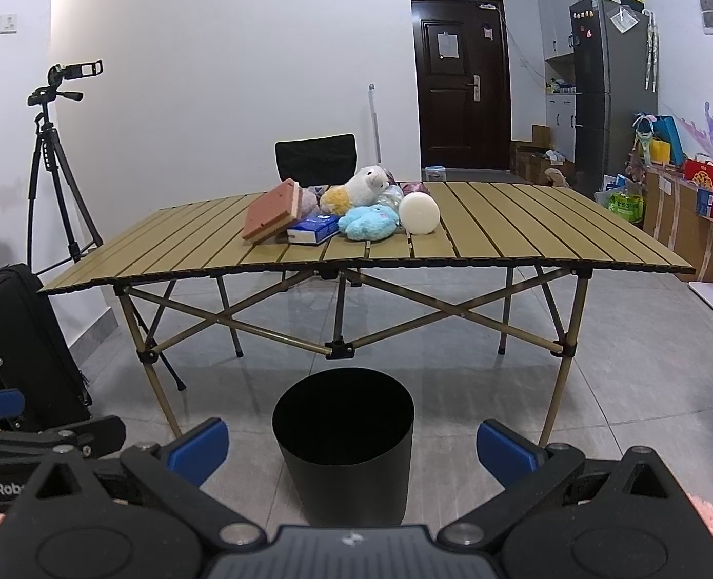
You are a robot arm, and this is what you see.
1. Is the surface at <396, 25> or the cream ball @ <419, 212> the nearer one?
The cream ball @ <419, 212>, by the look of it.
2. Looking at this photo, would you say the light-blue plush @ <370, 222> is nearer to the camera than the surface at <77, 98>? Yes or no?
Yes
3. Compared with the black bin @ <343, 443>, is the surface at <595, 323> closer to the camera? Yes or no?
No
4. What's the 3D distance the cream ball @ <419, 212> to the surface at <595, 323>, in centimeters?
I'd say 103.5 cm.
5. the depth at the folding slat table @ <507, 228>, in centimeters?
Estimated at 58.5 cm.
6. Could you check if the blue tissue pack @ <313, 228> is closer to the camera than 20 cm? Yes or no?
No
